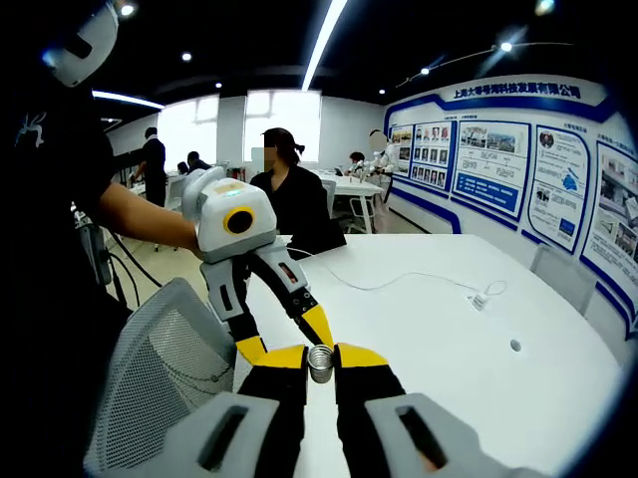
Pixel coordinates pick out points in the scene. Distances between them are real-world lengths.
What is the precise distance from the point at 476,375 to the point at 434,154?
3.331m

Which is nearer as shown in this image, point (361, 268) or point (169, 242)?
point (169, 242)

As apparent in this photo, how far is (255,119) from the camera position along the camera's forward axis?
3813 mm

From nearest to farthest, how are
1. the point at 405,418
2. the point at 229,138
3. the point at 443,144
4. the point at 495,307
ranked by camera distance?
the point at 405,418 → the point at 495,307 → the point at 443,144 → the point at 229,138

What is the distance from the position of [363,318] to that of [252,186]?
0.362 m

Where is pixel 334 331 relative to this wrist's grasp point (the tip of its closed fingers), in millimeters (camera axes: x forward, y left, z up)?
(266, -19, -105)

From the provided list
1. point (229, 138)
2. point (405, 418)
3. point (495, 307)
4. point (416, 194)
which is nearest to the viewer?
point (405, 418)

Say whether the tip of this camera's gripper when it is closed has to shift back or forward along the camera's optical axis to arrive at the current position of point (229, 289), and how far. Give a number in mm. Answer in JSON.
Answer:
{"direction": "forward", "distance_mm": 51}

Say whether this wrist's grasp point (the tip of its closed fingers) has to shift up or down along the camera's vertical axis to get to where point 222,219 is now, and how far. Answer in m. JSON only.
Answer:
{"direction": "up", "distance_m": 0.083}

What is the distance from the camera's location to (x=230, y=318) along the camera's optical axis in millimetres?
164

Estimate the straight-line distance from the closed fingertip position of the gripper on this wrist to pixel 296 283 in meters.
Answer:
0.077

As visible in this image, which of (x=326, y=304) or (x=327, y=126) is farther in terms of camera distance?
(x=327, y=126)

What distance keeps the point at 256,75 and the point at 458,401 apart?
4.927 m

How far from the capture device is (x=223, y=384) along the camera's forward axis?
0.280 m

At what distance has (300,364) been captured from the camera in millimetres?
81

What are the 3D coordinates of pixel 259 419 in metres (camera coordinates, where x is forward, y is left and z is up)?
(0.044, 0.018, -0.051)

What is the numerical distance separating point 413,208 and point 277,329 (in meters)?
3.684

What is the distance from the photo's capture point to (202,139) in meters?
3.708

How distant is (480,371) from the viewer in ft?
0.865

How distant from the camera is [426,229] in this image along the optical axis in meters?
3.201

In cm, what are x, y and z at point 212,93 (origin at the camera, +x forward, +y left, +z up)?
(330.9, 248.2, 347.3)

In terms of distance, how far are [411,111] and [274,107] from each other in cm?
283.6

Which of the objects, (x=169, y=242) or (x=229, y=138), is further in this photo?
(x=229, y=138)

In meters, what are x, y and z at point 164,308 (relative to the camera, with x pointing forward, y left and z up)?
(0.230, 0.227, -0.089)

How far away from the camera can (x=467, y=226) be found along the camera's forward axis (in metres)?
2.264

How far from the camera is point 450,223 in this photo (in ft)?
8.513

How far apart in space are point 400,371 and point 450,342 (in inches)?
5.70
